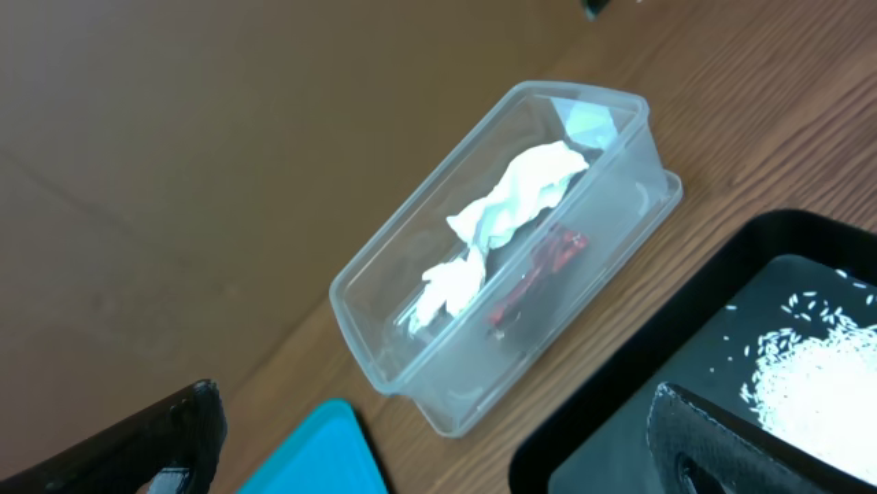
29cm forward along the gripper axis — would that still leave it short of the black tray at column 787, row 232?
No
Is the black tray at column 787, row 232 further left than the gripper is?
No
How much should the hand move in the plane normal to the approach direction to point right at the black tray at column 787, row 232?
Right: 24.1cm / down: 4.7cm
